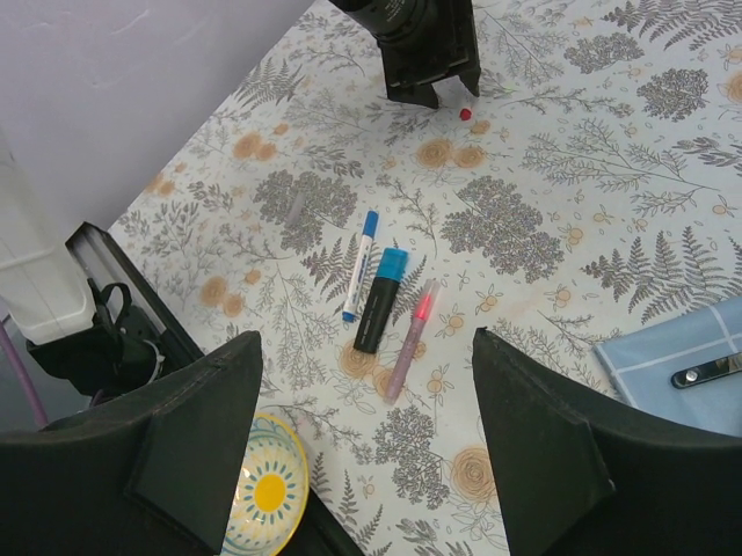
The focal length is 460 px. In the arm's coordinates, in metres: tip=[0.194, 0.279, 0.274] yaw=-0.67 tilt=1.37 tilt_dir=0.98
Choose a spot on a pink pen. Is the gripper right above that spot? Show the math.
Pink pen: at (412, 338)
Where the gripper would land: (495, 445)
Error right in the image ≈ -0.062 m
Error up in the image ≈ 0.094 m
Image right, in the arm's axes = (cos(yaw), sin(yaw)) = (cos(-0.67), sin(-0.67)) = (0.784, -0.621)
Image up, in the arm's axes = (-sin(yaw), cos(yaw)) = (0.621, 0.784)
Move = error right × image right + error up × image up = -0.062 × (0.784, -0.621) + 0.094 × (0.621, 0.784) = (0.010, 0.112) m
New position = tip + move = (0.194, 0.279) + (0.010, 0.112) = (0.204, 0.391) m
Distance to move = √(0.010² + 0.112²) = 0.112 m
Lined up (within 0.02 m)? 0.112 ≥ 0.02, so no
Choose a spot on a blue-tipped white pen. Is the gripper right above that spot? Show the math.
Blue-tipped white pen: at (359, 265)
Where the gripper would land: (495, 445)
Error right in the image ≈ -0.113 m
Error up in the image ≈ 0.180 m
Image right, in the arm's axes = (cos(yaw), sin(yaw)) = (cos(-0.67), sin(-0.67)) = (0.784, -0.621)
Image up, in the arm's axes = (-sin(yaw), cos(yaw)) = (0.621, 0.784)
Move = error right × image right + error up × image up = -0.113 × (0.784, -0.621) + 0.180 × (0.621, 0.784) = (0.023, 0.211) m
New position = tip + move = (0.194, 0.279) + (0.023, 0.211) = (0.217, 0.490) m
Distance to move = √(0.023² + 0.211²) = 0.212 m
Lined up (within 0.02 m)? 0.212 ≥ 0.02, so no
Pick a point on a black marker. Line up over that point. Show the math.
Black marker: at (382, 301)
Where the gripper would land: (495, 445)
Error right in the image ≈ -0.089 m
Error up in the image ≈ 0.133 m
Image right, in the arm's axes = (cos(yaw), sin(yaw)) = (cos(-0.67), sin(-0.67)) = (0.784, -0.621)
Image up, in the arm's axes = (-sin(yaw), cos(yaw)) = (0.621, 0.784)
Move = error right × image right + error up × image up = -0.089 × (0.784, -0.621) + 0.133 × (0.621, 0.784) = (0.013, 0.160) m
New position = tip + move = (0.194, 0.279) + (0.013, 0.160) = (0.207, 0.439) m
Distance to move = √(0.013² + 0.160²) = 0.161 m
Lined up already (within 0.02 m)? 0.161 ≥ 0.02, so no
